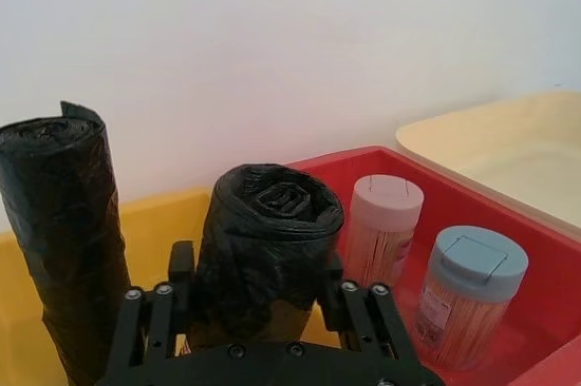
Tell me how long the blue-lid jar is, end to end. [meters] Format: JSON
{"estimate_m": 0.088}
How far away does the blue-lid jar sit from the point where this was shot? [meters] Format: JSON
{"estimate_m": 0.233}
